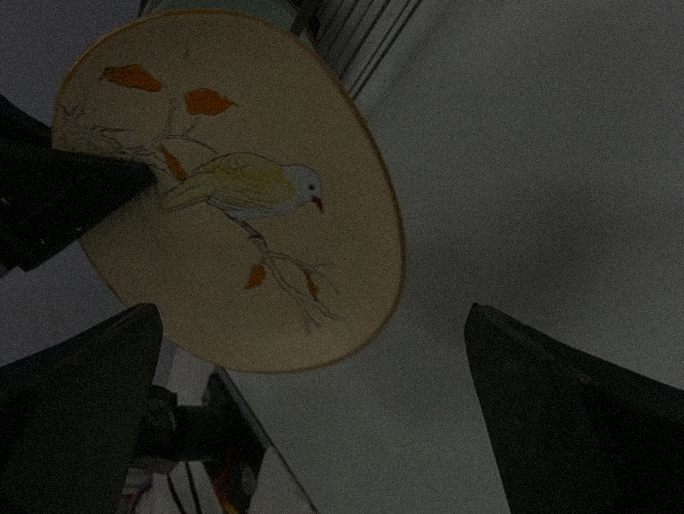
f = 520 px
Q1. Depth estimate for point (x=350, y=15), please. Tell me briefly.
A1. The camera sees point (x=350, y=15) at a depth of 21.4 in.

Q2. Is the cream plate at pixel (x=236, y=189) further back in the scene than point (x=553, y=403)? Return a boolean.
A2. True

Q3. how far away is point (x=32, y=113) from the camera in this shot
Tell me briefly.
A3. The depth of point (x=32, y=113) is 26.5 in.

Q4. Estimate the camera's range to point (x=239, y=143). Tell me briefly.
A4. From the viewpoint of this photo, point (x=239, y=143) is 9.6 in away.

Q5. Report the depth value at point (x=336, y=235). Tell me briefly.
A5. The depth of point (x=336, y=235) is 9.7 in.

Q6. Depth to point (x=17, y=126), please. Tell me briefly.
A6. In camera coordinates, point (x=17, y=126) has a depth of 10.9 in.

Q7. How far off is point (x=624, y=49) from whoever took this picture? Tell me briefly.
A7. The depth of point (x=624, y=49) is 11.0 in.

